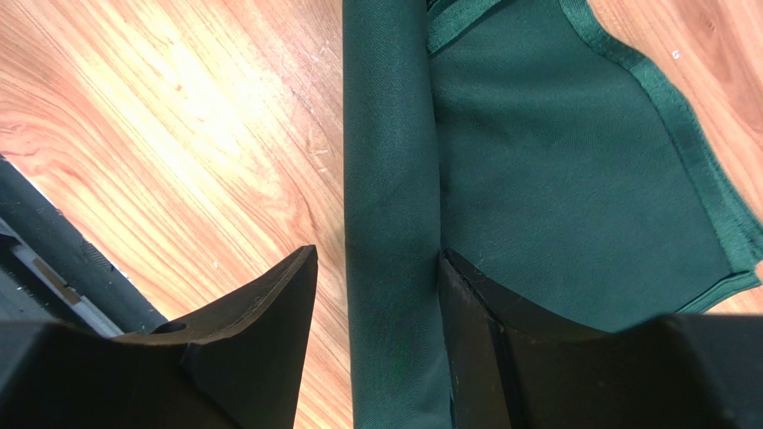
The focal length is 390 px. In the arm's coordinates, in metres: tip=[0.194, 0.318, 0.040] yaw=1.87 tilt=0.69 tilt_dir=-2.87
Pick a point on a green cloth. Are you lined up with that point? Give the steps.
Green cloth: pixel (531, 162)
Where the gripper would land if lowered straight down: (375, 257)
Error right in the picture: about 0.068 m
Error up in the picture: about 0.034 m
Picture right, in the arm's axes = (cos(yaw), sin(yaw)) = (cos(1.87), sin(1.87)) = (-0.295, 0.956)
Picture up, in the arm's axes = (-sin(yaw), cos(yaw)) = (-0.956, -0.295)
Move = error right * picture right + error up * picture up = 0.068 * (-0.295, 0.956) + 0.034 * (-0.956, -0.295) = (-0.053, 0.055) m
Target = tip + move = (0.194, 0.318) + (-0.053, 0.055) = (0.141, 0.373) m
Length of the move = sqrt((-0.053)^2 + 0.055^2) = 0.076 m
Lined up (within 0.02 m)? 0.076 >= 0.02, so no
